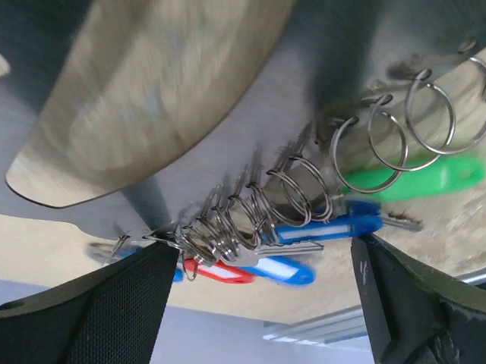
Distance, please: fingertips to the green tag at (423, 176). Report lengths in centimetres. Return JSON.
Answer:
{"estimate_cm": 7.1}
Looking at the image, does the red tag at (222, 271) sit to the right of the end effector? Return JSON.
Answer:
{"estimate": false}
